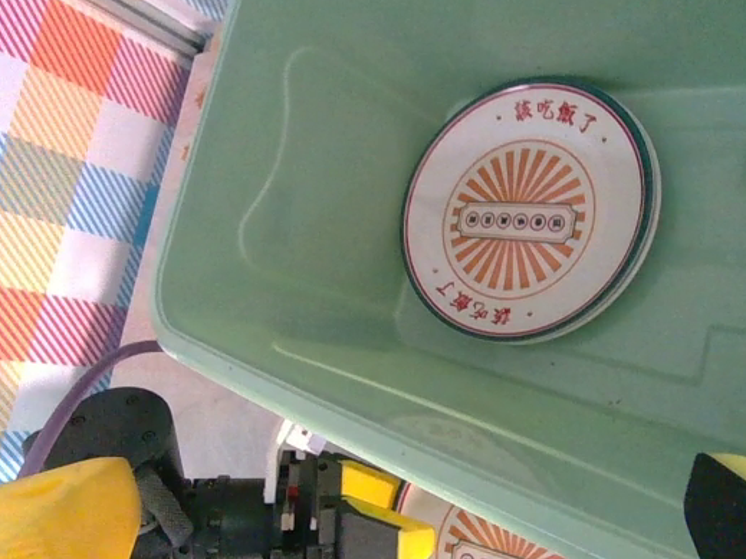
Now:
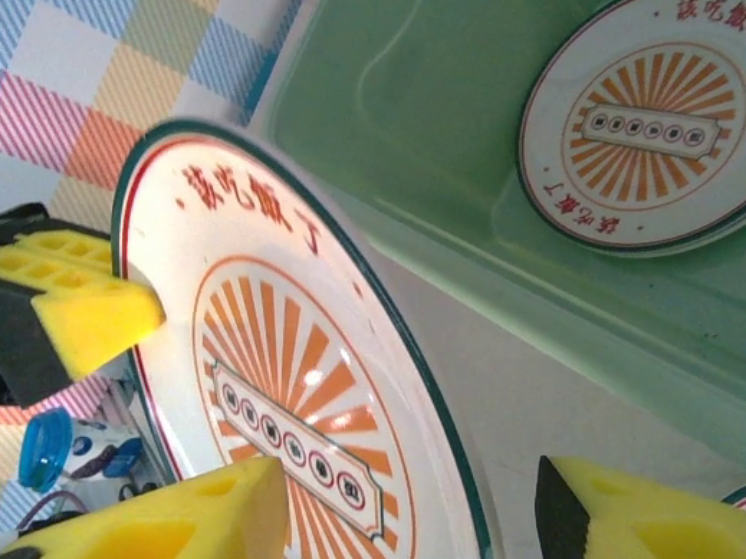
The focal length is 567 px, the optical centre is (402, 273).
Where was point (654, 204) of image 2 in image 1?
[537, 290]
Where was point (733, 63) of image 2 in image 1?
[572, 154]
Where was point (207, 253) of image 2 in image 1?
hidden
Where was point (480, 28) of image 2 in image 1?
[345, 156]
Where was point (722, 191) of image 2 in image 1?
[591, 269]
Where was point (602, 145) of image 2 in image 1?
[480, 241]
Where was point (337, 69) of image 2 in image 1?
[213, 227]
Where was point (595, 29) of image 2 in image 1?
[450, 137]
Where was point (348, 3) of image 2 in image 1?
[213, 165]
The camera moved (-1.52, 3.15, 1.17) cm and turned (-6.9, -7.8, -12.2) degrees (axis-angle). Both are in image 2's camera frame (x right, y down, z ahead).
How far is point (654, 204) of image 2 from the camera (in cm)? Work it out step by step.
In image 1: (537, 290)
Lens distortion: small
Without the rotation = (537, 290) rotated by (6.9, 7.8, 12.2) degrees = (622, 259)
Shift in y = 259 - 204 = 55 px
Pixels from centre = 259 - 273 = -14 px
Depth = (focal length · move down - pixels from centre · move ahead) / shift = (567 · 3.15 - (-14) · 1.17) / 55 = (1786.05 - (-16.38)) / 55 = 1802.43 / 55 = 32.8 cm
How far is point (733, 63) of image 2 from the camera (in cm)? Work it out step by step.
In image 1: (572, 154)
Lens distortion: small
Without the rotation = (572, 154) rotated by (6.9, 7.8, 12.2) degrees = (698, 123)
Shift in y = 123 - 63 = 60 px
Pixels from centre = 123 - 273 = -150 px
Depth = (focal length · move down - pixels from centre · move ahead) / shift = (567 · 3.15 - (-150) · 1.17) / 60 = (1786.05 - (-175.5)) / 60 = 1961.55 / 60 = 32.7 cm
